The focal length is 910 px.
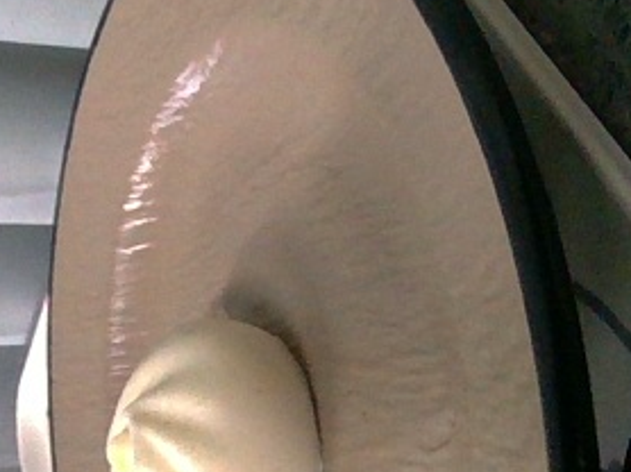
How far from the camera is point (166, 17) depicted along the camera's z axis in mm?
218

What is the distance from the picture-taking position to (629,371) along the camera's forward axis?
0.499 ft

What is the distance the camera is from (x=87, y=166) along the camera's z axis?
0.268 metres

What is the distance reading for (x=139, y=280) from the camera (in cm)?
26.4

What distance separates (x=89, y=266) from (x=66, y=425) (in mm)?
54

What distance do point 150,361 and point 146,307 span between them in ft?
0.223

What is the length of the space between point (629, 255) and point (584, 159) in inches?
0.70

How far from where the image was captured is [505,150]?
0.111 meters

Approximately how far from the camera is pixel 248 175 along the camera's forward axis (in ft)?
0.705

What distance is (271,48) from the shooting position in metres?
0.192

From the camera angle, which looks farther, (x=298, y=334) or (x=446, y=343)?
(x=298, y=334)

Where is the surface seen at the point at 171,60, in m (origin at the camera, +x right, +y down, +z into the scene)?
(-0.036, -0.044, 0.225)

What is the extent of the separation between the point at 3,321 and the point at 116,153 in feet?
0.978

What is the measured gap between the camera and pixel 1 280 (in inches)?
19.99

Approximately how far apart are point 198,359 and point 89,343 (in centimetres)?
10.3

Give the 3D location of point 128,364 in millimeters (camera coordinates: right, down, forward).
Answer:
(-57, 39, 269)

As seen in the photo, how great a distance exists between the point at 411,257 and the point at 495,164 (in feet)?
0.165

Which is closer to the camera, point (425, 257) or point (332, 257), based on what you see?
point (425, 257)

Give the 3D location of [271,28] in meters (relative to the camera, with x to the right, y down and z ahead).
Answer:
(-0.009, -0.043, 0.188)

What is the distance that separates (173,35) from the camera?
0.720 ft
